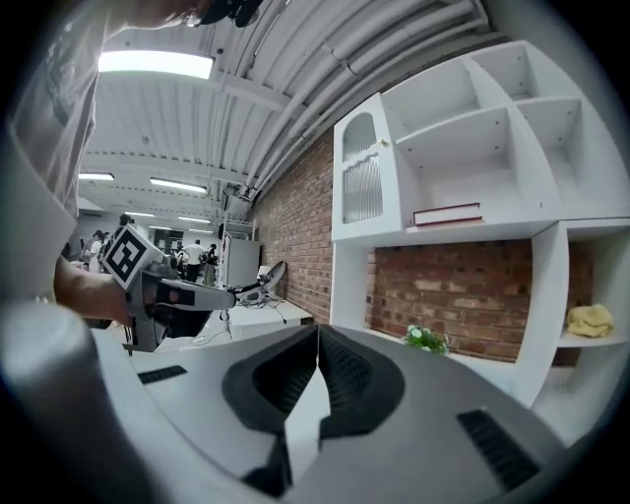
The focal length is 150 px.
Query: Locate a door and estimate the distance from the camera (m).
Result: 360,176, 0.52 m
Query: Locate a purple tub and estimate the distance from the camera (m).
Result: This image doesn't seem to have a purple tub in it.
